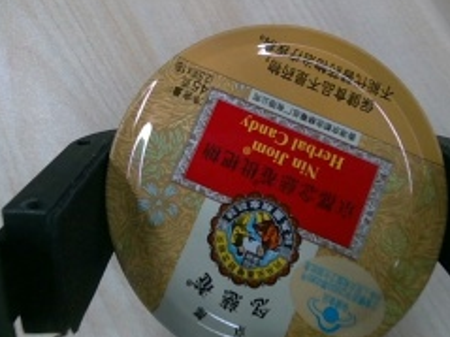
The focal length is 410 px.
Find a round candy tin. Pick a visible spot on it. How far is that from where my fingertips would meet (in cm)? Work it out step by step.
Where the fingertips would meet: pixel (259, 147), depth ≈ 11.2 cm
Round candy tin: pixel (275, 204), depth ≈ 7.8 cm
Ahead = object depth − fingertip depth = 7.8 − 11.2 = -3.4 cm
Right of the fingertips ≈ 0.0 cm
Down from the fingertips ≈ 0.9 cm
Total distance = √(ahead² + right² + down²) = √((-3.4)² + 0.0² + 0.9²) = 3.5 cm
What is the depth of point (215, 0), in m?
0.128
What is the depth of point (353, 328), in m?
0.076
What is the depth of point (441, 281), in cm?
11.6
